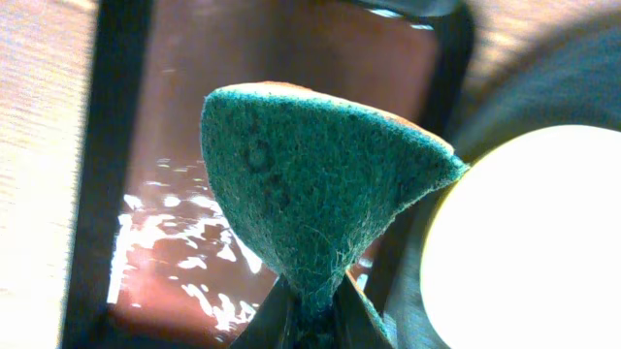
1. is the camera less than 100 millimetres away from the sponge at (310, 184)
Yes
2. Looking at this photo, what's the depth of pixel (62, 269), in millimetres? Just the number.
208
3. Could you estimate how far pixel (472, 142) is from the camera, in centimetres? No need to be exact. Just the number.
21
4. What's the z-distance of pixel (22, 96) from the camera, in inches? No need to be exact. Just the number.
7
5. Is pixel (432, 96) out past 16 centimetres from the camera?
Yes
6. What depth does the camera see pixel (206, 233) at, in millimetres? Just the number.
210
